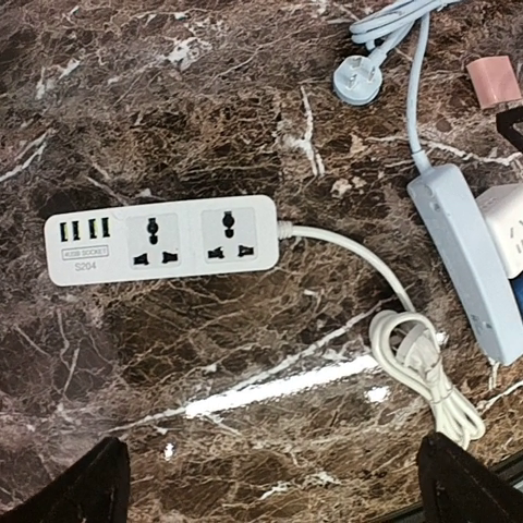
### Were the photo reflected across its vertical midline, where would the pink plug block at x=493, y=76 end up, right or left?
left

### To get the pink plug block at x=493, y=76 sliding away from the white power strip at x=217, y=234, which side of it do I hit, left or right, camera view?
left

